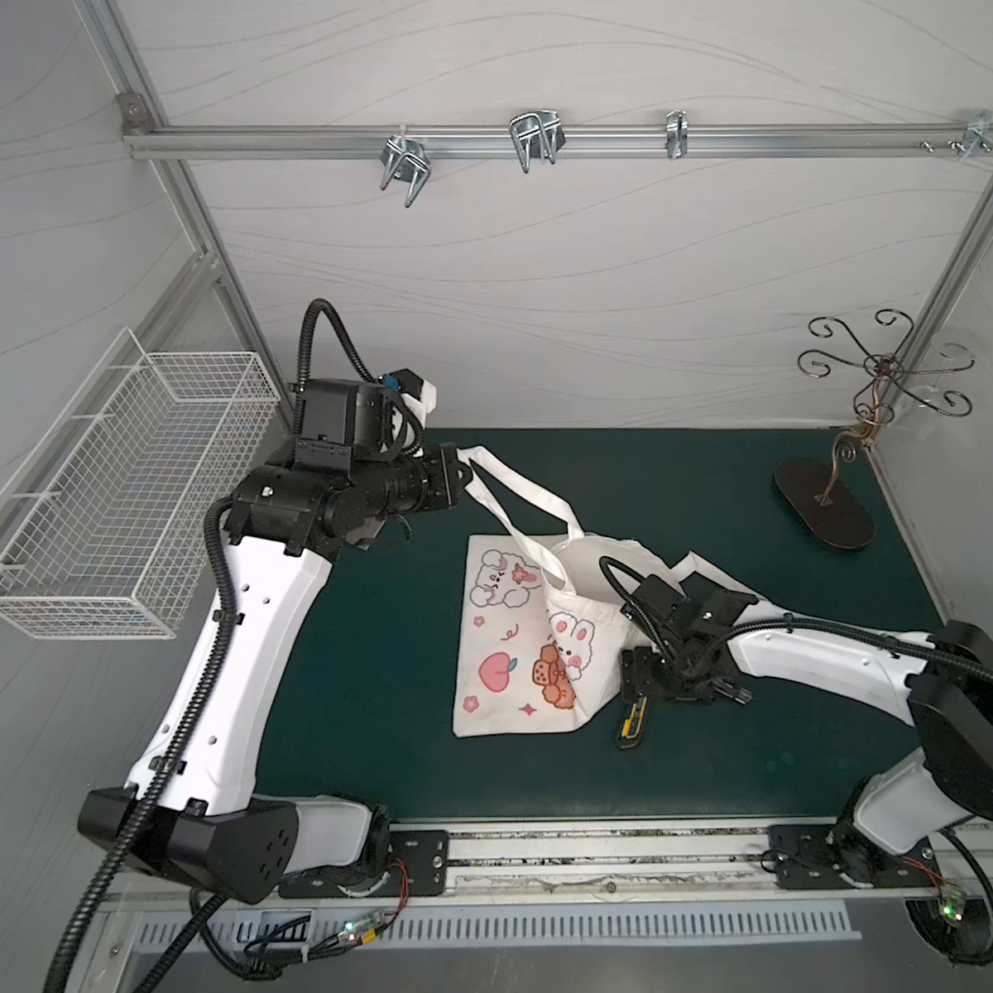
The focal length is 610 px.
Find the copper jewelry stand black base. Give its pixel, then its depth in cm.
(805, 487), 111.1 cm
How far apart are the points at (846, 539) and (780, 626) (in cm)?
55.5
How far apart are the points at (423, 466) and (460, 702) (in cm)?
43.0
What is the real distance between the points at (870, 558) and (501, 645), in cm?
65.6
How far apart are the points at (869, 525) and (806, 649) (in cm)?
61.7
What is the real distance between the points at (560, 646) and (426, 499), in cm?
32.1
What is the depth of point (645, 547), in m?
0.916
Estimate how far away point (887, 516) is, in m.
1.108
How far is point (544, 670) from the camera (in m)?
0.906
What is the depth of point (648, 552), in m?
0.921
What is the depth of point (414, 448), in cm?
59.1
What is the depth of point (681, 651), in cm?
65.4
